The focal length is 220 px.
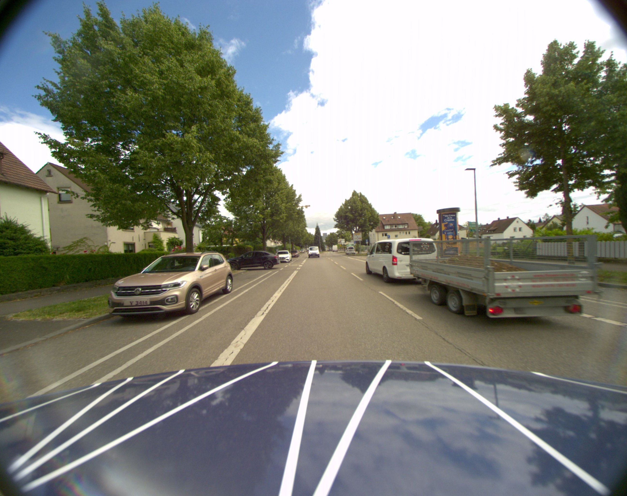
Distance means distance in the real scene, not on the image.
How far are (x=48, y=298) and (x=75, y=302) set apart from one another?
74.0 inches

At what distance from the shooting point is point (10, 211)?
14968 millimetres

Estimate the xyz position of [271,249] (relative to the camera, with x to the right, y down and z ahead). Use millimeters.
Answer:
(-9526, -123, 48849)

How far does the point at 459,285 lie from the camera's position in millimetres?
4494

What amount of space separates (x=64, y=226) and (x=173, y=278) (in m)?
28.4

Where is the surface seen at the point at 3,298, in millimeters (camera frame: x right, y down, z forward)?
(-10125, 1548, 7160)

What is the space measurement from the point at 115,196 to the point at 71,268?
4.12m

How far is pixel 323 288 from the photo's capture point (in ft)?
30.2

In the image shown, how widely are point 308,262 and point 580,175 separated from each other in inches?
838

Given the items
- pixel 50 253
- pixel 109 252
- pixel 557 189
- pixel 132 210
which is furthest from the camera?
pixel 109 252

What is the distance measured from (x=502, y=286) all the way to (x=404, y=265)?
3.81 m

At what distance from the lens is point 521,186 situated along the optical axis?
10.6 metres

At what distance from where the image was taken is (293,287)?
960 cm

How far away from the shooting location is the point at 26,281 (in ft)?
25.3

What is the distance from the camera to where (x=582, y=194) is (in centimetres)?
999

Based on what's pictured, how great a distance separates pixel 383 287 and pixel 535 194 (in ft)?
29.7

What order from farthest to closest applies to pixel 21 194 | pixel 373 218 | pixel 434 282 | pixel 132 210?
pixel 373 218
pixel 21 194
pixel 132 210
pixel 434 282

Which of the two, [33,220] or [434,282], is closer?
[434,282]

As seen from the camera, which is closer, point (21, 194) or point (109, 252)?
point (21, 194)

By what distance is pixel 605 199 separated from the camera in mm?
13468

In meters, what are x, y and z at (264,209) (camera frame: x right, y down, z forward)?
(-6.11, -4.96, 26.91)

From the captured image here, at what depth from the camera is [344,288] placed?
892 cm
